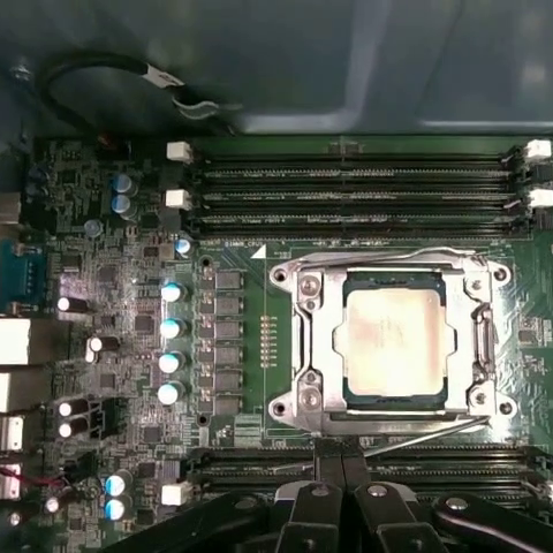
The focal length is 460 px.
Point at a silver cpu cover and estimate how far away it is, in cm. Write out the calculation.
Location: (401, 340)
Edges: (291, 345), (494, 337)
Apparent size = sqrt((494 - 291)**2 + (345 - 337)**2) = 203 px
True size ~ 8.3 cm
Distance from the camera = focal length * true size / apparent size = 460 * 8.3 / 203 = 18.8 cm
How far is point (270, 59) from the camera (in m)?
0.153
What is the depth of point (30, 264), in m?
0.190
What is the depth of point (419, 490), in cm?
18.3
